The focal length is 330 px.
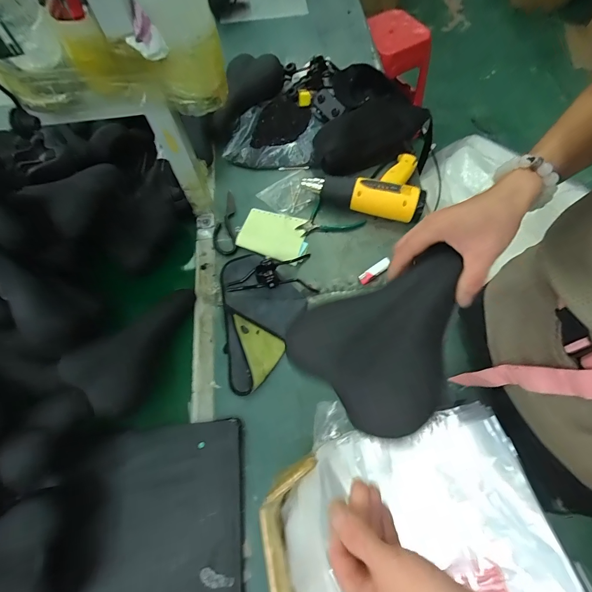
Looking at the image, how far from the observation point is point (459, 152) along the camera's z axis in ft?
4.12

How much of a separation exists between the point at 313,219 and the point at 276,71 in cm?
47.0

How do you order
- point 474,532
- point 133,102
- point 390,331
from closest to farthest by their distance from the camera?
1. point 390,331
2. point 474,532
3. point 133,102

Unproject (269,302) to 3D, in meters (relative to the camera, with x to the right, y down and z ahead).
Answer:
(-0.052, 0.013, 0.635)

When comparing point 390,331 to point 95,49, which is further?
point 95,49

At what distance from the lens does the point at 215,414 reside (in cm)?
57.3

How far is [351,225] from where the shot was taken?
72.8 centimetres

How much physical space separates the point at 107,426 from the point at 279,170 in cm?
64.6

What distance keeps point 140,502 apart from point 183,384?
193 mm

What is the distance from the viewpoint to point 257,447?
55.3 cm

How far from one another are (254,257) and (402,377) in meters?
0.45

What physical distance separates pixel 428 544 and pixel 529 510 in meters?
0.13

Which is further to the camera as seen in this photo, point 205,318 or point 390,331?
point 205,318

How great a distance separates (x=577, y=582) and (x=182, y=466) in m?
0.53

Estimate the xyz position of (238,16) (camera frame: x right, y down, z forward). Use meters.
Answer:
(-0.200, -0.973, 1.139)

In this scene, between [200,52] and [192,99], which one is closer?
[200,52]

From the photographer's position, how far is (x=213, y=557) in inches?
19.03

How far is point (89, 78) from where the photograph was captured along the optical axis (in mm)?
436

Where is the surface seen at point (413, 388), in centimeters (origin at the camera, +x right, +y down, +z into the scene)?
(10.8, 8.5, 30.0)

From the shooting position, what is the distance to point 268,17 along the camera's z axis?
45.96 inches

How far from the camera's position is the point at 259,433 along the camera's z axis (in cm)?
56.4

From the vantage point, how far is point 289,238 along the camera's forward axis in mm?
713

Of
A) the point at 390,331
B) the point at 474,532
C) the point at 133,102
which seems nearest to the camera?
the point at 390,331
